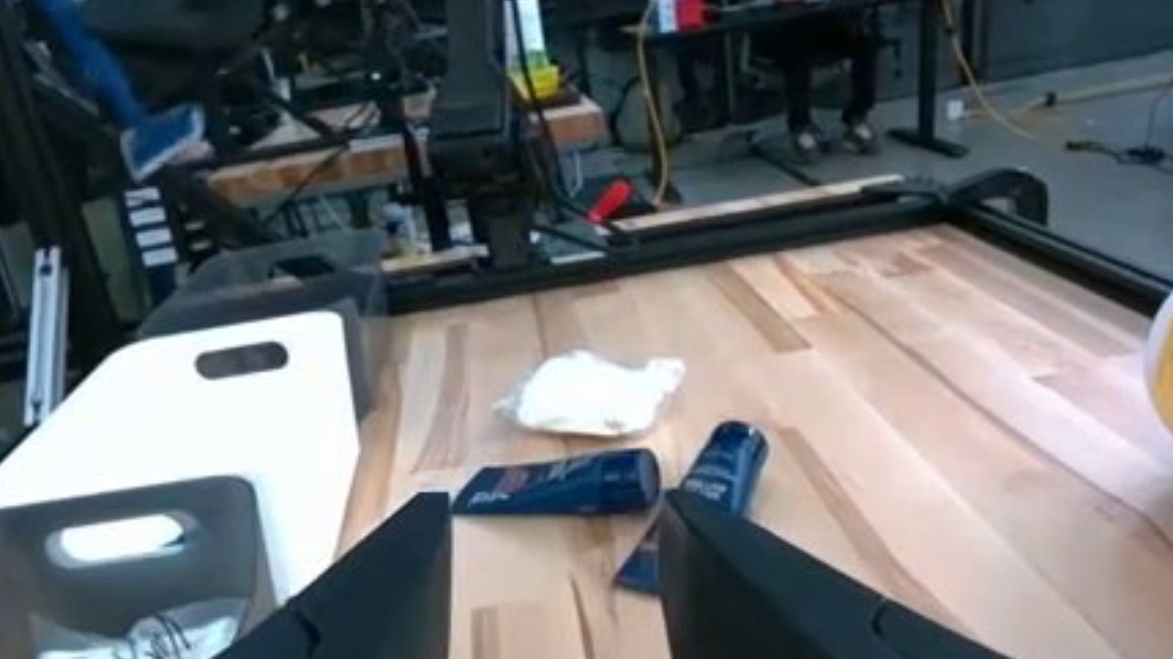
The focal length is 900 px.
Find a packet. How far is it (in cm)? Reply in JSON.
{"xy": [591, 395], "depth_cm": 50.8}
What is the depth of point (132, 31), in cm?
38.2
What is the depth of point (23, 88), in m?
0.683
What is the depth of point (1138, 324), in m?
0.511
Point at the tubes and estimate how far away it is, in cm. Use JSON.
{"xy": [556, 482], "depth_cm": 43.3}
